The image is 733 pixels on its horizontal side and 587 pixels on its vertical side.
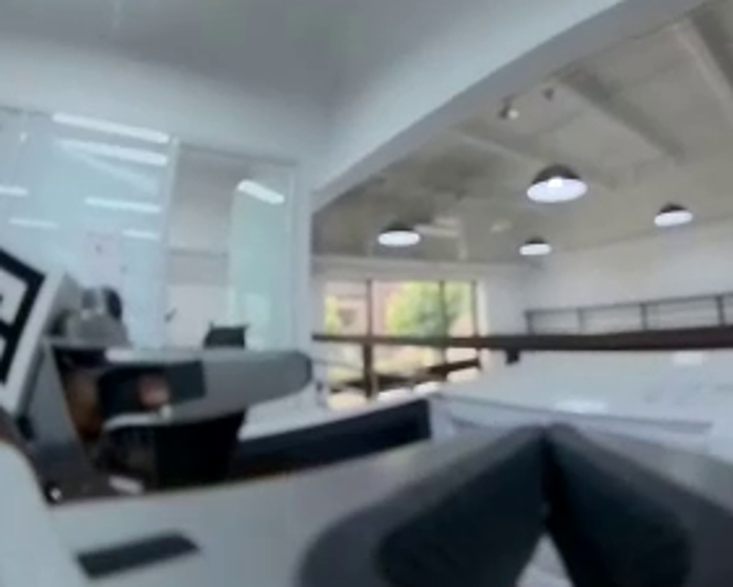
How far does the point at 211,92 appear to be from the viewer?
3.003 m

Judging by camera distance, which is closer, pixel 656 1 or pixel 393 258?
pixel 656 1

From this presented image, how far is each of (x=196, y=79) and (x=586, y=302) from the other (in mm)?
5228

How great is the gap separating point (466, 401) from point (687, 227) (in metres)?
5.284

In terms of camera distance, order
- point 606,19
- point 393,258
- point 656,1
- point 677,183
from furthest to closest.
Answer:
1. point 393,258
2. point 677,183
3. point 606,19
4. point 656,1

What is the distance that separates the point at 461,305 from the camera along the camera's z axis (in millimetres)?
5610

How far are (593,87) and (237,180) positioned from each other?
361.4cm

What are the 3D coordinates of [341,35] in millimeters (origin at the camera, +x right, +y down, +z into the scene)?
(-374, -2210, 3175)

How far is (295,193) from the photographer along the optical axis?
332.8cm

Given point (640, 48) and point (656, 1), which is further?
point (640, 48)

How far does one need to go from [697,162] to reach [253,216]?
5325mm

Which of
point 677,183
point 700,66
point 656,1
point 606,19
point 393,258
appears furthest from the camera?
point 393,258

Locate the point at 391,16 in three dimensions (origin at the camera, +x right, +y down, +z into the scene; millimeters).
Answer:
(27, -1918, 2450)

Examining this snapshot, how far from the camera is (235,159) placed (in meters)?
3.226

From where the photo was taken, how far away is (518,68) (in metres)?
1.421

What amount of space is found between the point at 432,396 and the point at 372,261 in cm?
529.1

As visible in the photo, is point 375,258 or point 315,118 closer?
point 315,118

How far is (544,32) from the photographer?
3.995 feet

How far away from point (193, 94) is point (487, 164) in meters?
3.741

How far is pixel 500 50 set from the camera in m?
1.454

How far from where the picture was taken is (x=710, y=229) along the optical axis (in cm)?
354.4

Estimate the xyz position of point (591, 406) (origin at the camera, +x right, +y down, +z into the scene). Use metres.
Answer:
(0.187, 0.107, 0.302)

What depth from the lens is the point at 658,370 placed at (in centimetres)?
36.2
